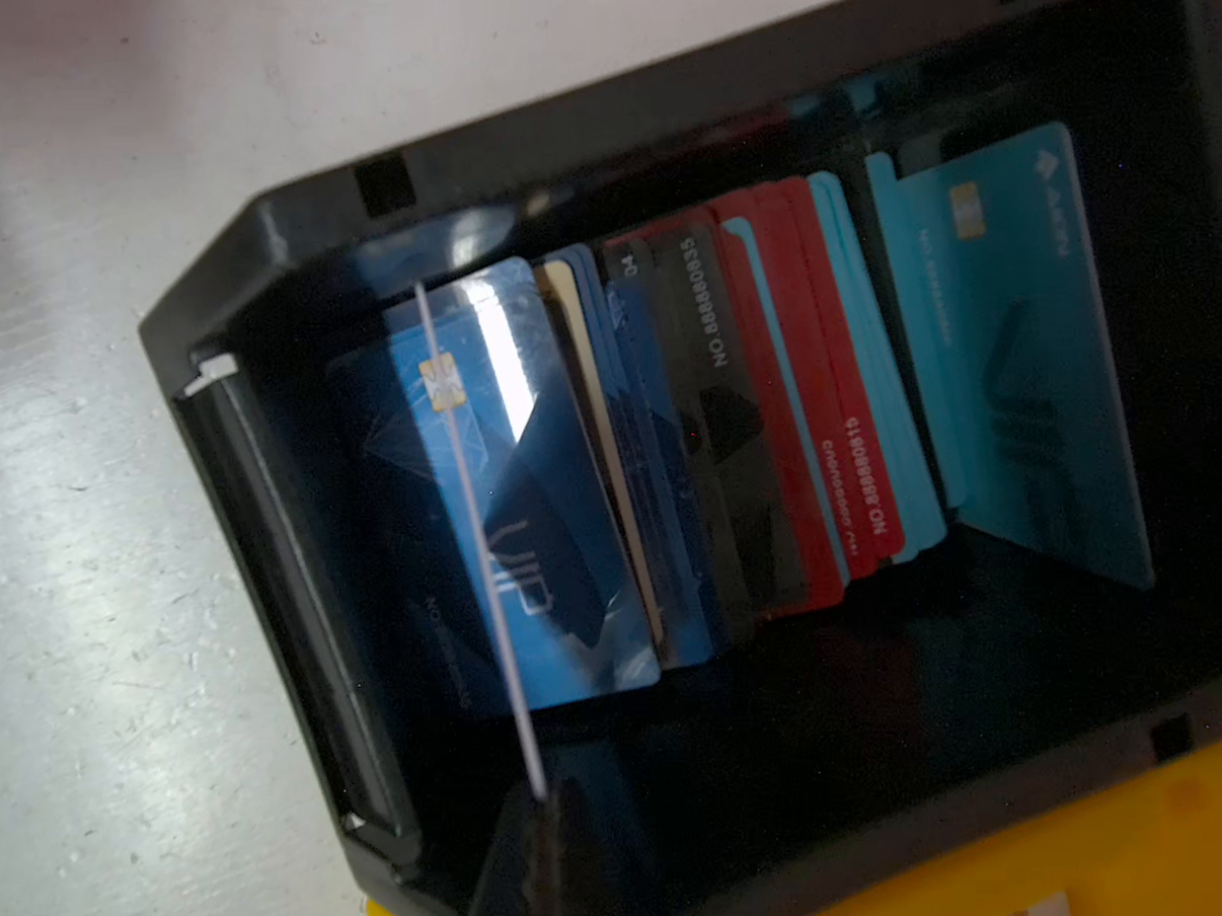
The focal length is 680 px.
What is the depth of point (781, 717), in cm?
13.5
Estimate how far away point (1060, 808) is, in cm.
10.7
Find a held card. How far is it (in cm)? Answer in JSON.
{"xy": [482, 539], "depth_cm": 15.2}
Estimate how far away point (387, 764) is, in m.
0.130
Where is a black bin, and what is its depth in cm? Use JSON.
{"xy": [665, 88], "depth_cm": 8.9}
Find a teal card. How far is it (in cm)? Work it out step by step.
Location: (1024, 352)
Edge pixels: (970, 154), (1063, 562)
Span in the image = √((1063 - 970)² + (562 - 154)²) = 418 px
True span ≈ 8.5 cm
Depth = focal length × true span / span in the image = 680 × 8.5 / 418 = 13.8 cm
